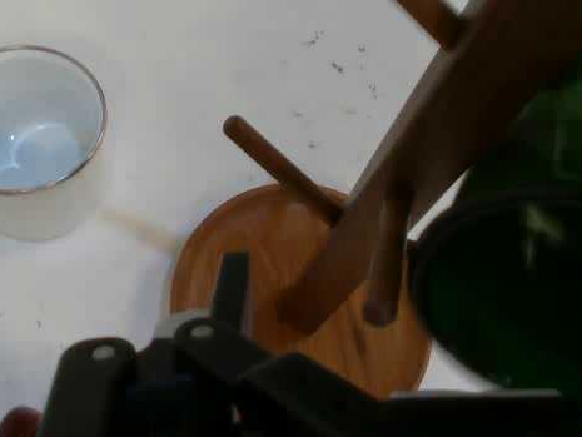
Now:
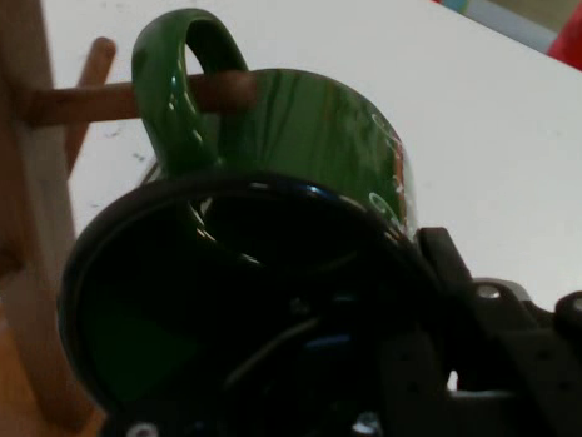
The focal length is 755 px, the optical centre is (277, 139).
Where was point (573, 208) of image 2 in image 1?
out of view
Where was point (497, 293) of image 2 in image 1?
on the gripper
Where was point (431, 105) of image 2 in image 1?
out of view
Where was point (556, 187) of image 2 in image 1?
out of view
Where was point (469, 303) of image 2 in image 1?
on the gripper
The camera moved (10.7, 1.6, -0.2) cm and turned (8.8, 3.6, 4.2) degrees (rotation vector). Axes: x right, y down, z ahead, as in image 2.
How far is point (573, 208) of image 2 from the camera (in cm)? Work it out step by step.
In image 1: out of view, so can't triangulate
Depth by eye ≈ 56.1 cm
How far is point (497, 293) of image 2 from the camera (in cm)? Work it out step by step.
In image 1: it moves with the camera, so can't triangulate
Depth by eye ≈ 14.1 cm
